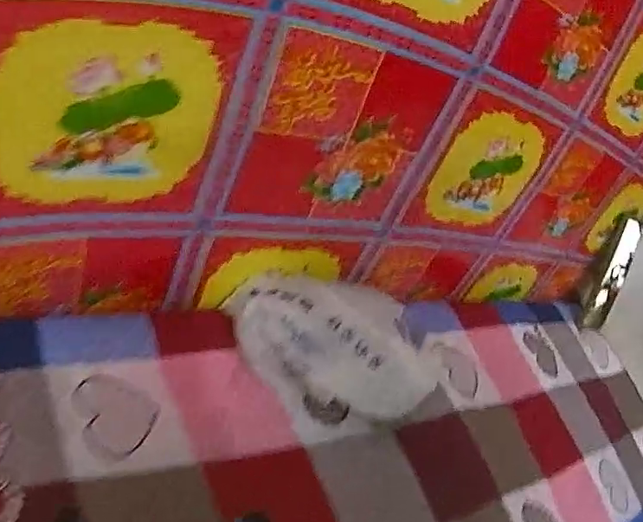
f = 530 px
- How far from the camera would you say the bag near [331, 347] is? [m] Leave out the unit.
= 0.339
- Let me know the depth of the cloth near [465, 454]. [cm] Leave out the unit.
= 38.7
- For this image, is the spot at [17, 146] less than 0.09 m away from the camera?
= No.
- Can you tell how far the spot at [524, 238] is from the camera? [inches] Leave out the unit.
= 20.5
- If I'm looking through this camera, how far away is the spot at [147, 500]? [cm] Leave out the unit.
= 25.6
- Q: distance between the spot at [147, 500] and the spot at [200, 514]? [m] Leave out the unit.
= 0.031
